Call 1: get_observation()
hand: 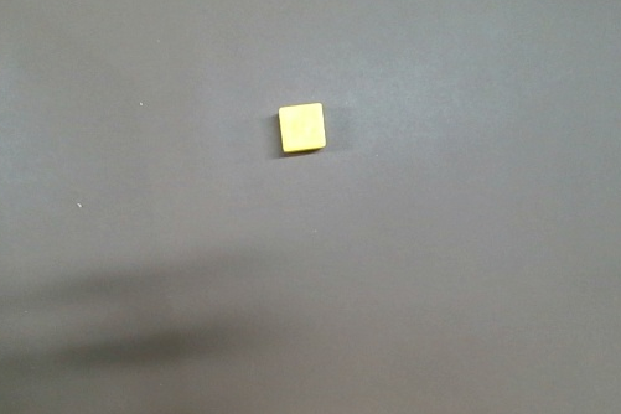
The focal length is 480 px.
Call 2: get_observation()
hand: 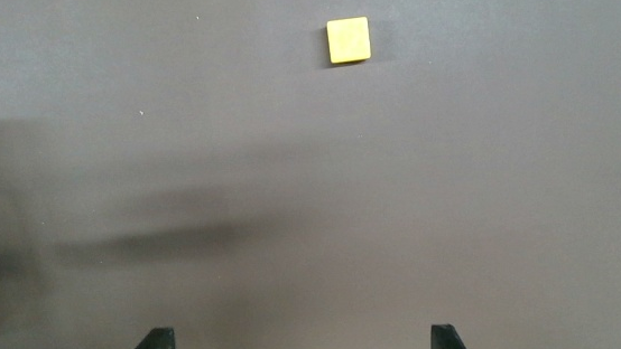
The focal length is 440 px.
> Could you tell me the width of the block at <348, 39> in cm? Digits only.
5.1
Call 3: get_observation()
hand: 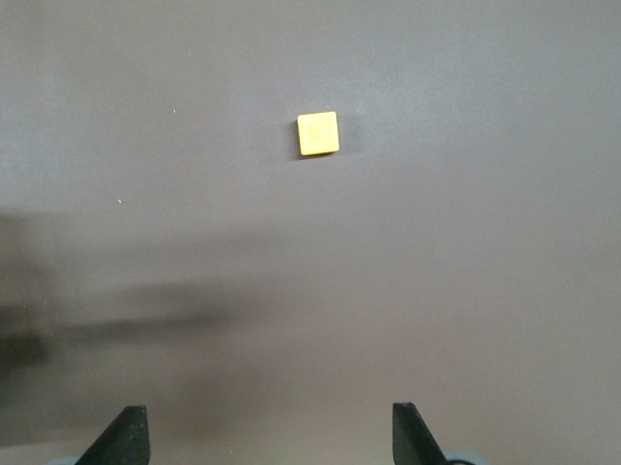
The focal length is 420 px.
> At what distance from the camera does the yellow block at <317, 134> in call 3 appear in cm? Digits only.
53.5
